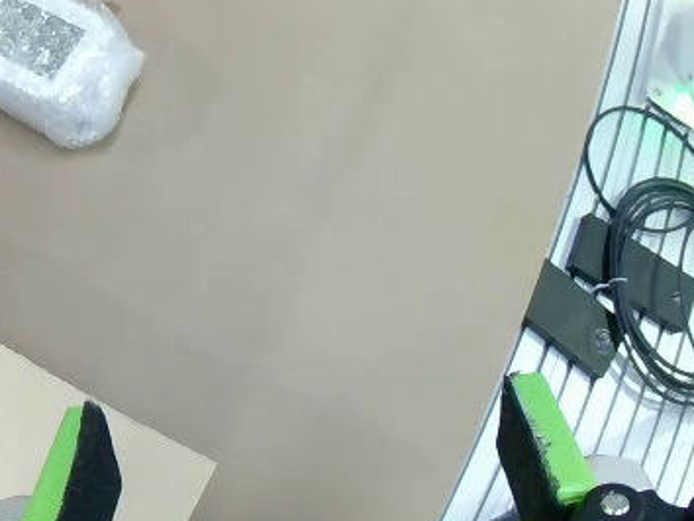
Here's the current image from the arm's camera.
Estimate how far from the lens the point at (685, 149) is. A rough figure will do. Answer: 75 centimeters
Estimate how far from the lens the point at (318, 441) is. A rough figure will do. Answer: 43 centimeters
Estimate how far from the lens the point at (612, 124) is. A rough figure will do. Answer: 73 centimeters
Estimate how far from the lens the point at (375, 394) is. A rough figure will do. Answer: 45 centimeters
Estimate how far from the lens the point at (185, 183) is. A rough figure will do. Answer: 44 centimeters
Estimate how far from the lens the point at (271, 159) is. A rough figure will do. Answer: 46 centimeters
